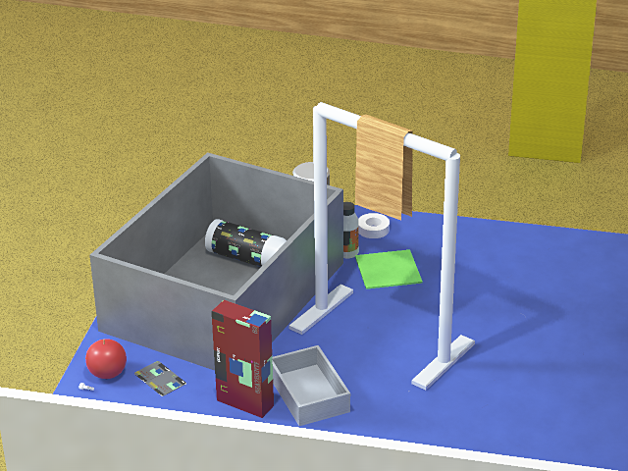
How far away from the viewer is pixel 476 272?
9.629 feet

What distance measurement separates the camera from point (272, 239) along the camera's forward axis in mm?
2913

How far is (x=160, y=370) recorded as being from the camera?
8.837 ft

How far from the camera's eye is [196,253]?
9.821 feet

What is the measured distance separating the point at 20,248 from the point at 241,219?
4.891ft

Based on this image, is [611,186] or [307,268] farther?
[611,186]

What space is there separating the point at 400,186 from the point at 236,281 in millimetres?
501

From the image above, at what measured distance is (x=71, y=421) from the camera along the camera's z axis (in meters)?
2.407

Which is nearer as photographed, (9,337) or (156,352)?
(156,352)

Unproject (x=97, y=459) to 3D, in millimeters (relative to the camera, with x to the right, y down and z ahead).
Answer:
(-347, 360, 2441)

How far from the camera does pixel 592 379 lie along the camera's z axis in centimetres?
266.1

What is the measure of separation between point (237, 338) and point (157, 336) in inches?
10.11

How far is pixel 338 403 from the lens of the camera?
2.573 m

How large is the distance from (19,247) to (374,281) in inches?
67.96

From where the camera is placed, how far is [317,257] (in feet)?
9.043

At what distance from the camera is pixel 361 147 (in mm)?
2557

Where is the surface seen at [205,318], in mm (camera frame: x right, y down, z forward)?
(-188, 144, 2636)

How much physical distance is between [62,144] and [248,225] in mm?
1944

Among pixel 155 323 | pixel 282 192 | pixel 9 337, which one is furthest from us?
pixel 9 337

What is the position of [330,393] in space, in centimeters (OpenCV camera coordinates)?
(2.8, 27.4, 263.1)

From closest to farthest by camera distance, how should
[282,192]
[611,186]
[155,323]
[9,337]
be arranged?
[155,323], [282,192], [9,337], [611,186]

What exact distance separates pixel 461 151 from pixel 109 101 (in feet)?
3.919
